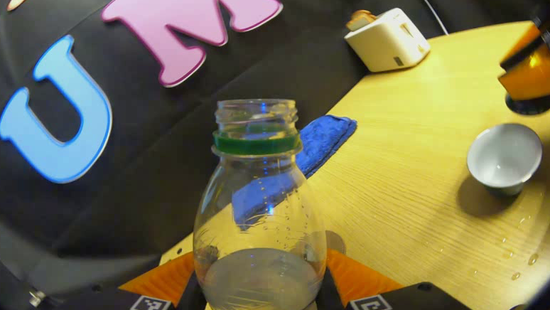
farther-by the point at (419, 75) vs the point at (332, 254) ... 12 inches
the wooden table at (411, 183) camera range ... 10 inches
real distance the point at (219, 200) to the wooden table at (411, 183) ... 10 inches
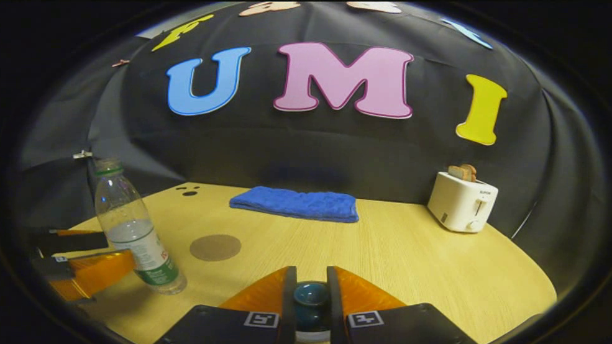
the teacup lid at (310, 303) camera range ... 4 inches
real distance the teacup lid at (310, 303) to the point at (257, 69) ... 27 inches
